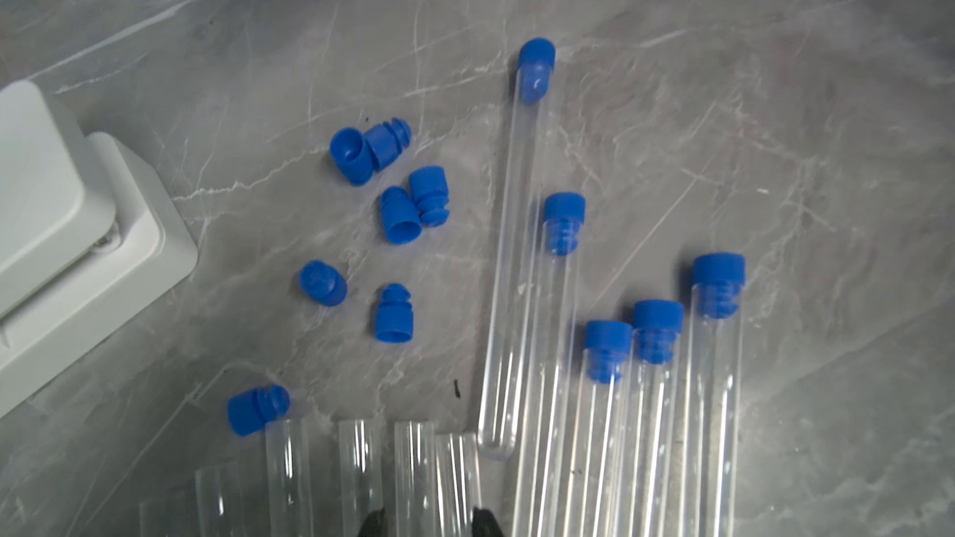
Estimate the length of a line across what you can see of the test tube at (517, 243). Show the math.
True size ≈ 16.3 cm
Opposite edges: (495, 457), (539, 38)
Apparent size = √((539 - 495)² + (457 - 38)²) = 421 px
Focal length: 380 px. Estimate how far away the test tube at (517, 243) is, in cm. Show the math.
Depth = focal length × true size / apparent size = 380 × 16.3 / 421 = 14.7 cm
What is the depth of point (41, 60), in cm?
21.2
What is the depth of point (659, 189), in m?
0.155
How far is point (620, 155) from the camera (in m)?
0.160
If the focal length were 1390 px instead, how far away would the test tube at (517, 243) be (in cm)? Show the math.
Depth = focal length × true size / apparent size = 1390 × 16.3 / 421 = 53.8 cm
